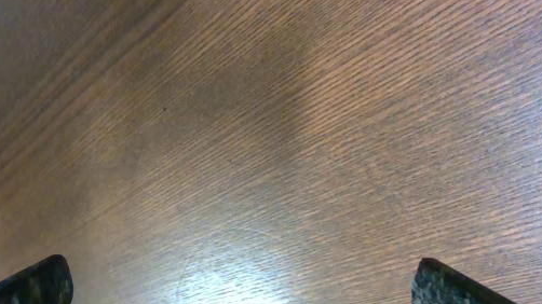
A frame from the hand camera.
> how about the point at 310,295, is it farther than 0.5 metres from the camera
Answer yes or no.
no
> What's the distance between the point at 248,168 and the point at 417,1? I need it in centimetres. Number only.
11.4
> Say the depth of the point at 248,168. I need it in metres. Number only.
0.200
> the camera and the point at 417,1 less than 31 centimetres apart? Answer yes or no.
yes
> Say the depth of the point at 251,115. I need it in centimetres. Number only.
18.9
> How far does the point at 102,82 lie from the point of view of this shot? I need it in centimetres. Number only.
21.9
